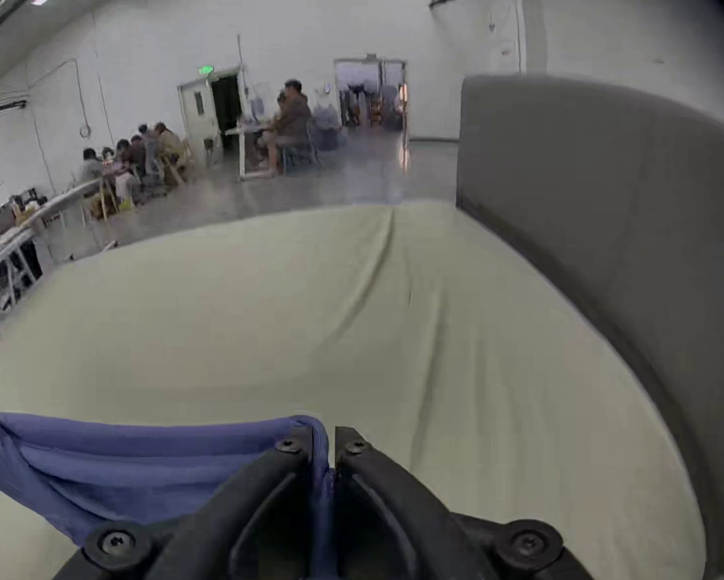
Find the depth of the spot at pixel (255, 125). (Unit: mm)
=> 3290 mm
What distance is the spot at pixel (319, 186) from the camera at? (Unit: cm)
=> 309.5 cm
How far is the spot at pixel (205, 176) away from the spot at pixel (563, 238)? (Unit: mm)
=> 5331 mm
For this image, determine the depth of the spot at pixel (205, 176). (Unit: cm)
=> 430.9 cm
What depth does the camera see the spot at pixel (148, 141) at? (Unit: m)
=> 2.980 m
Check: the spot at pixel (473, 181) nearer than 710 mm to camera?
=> nope
